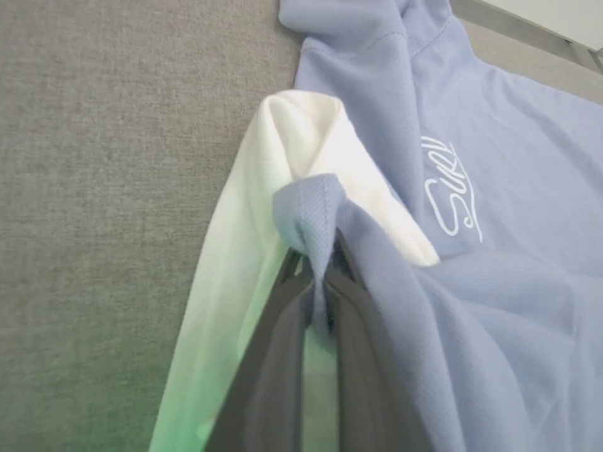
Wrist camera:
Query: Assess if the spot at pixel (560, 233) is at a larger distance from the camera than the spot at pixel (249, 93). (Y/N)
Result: Y
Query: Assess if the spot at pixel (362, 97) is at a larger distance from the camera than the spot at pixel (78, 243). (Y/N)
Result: Y
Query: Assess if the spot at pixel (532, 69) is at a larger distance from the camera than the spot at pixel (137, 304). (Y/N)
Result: Y
